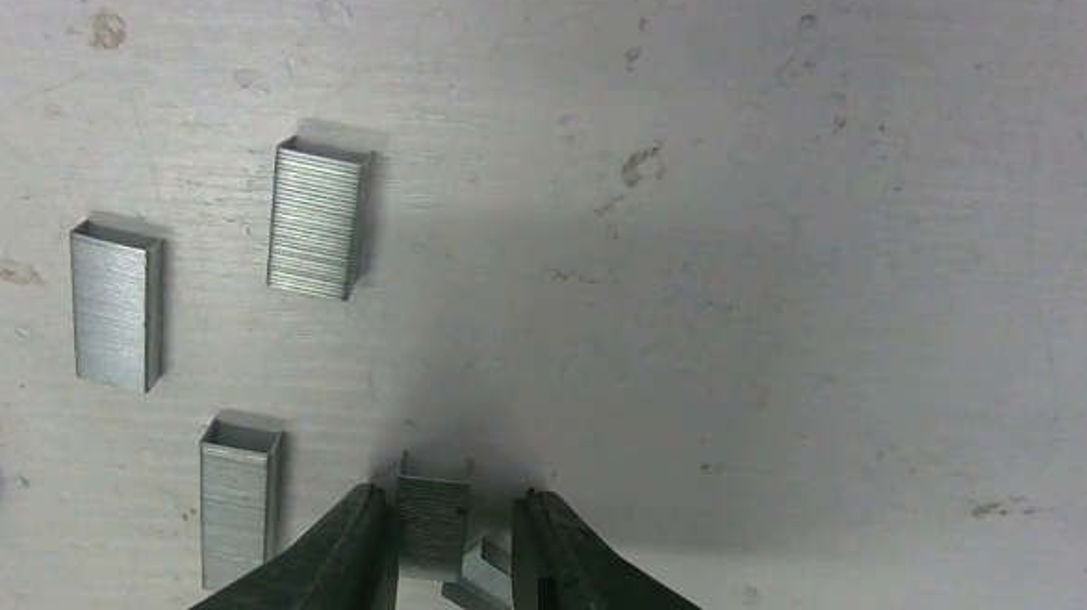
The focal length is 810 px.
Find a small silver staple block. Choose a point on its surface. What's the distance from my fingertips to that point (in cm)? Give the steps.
Where the fingertips would meet: pixel (452, 500), depth ≈ 14.9 cm
Small silver staple block: pixel (117, 254), depth ≈ 12.4 cm
Ahead = object depth − fingertip depth = 12.4 − 14.9 = -2.5 cm
Right of the fingertips ≈ -5.1 cm
Down from the fingertips ≈ -4.1 cm
Straight-line distance = √(ahead² + right² + down²) = √((-2.5)² + (-5.1)² + (-4.1)²) = 7.0 cm
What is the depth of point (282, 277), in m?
0.121
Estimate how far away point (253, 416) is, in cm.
14.5
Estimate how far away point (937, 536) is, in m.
0.147
